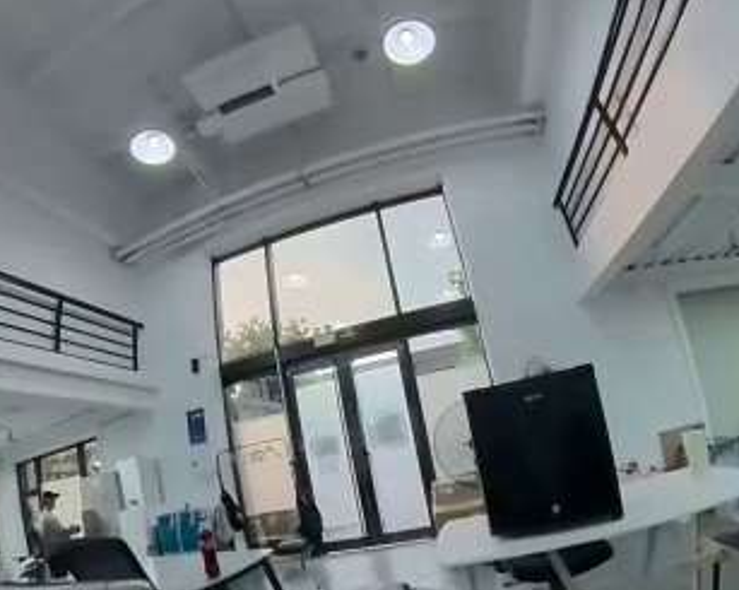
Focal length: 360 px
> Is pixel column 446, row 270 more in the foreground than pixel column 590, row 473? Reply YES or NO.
NO
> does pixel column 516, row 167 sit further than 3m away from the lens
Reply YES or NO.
YES
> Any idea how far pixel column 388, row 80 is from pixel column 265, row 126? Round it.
Just about 1.8m.
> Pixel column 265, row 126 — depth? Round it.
Roughly 5.1m from the viewpoint.
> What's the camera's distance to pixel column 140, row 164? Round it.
Looks like 5.7m.
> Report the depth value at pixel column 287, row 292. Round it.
Maybe 5.7m.
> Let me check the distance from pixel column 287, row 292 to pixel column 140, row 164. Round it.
I'd say 3.3m.
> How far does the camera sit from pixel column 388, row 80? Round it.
That's 5.3m.
